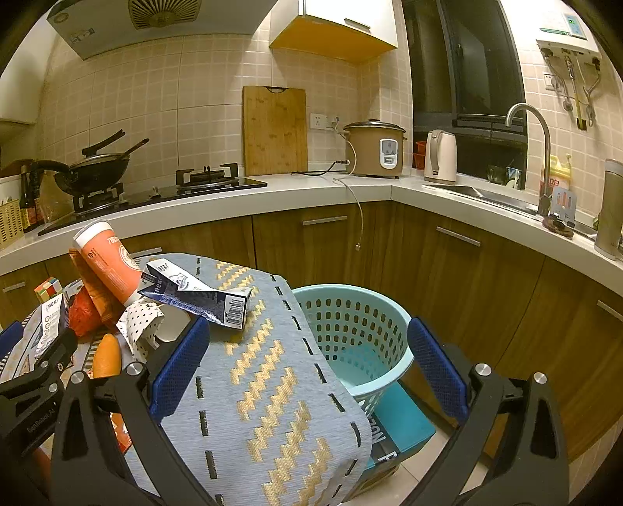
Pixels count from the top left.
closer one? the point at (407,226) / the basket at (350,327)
basket at (350,327)

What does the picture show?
A kitchen with wood-look cabinets and a pale counter, with a cluttered cloth-covered table and a plastic basket in front of the gripper's jaws.

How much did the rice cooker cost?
The photo can't tell us what the rice cooker cost.

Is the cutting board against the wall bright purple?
No, the cutting board is a light brown wood colour.

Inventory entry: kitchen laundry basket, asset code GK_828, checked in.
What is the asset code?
The asset code is GK_828.

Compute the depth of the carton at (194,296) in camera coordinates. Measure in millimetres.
235

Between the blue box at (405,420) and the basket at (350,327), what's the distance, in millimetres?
257

